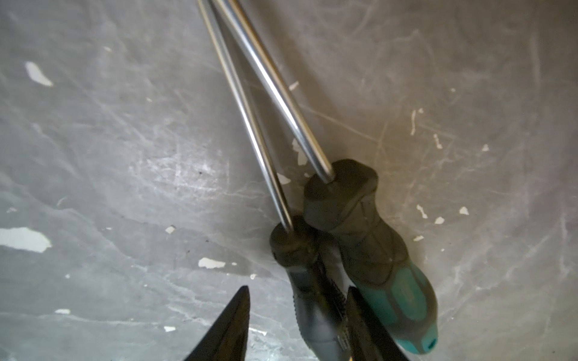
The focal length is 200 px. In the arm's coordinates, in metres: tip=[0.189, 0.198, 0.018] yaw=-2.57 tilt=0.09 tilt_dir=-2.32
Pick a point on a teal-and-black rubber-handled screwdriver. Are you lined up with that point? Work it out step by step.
Teal-and-black rubber-handled screwdriver: pixel (392, 283)
Spot straight below the gripper: (293, 296)
Error right in the image ≈ 0.037 m
Error up in the image ≈ 0.022 m
Image right, in the arm's axes = (cos(yaw), sin(yaw)) = (cos(-2.57), sin(-2.57)) = (-0.841, -0.541)
Image up, in the arm's axes = (-sin(yaw), cos(yaw)) = (0.541, -0.841)
Move = error right × image right + error up × image up = 0.037 × (-0.841, -0.541) + 0.022 × (0.541, -0.841) = (-0.019, -0.039) m
New position = tip + move = (0.189, 0.198) + (-0.019, -0.039) = (0.170, 0.159) m
Distance to move = √((-0.019)² + (-0.039)²) = 0.043 m
Lined up (within 0.02 m)? 0.043 ≥ 0.02, so no
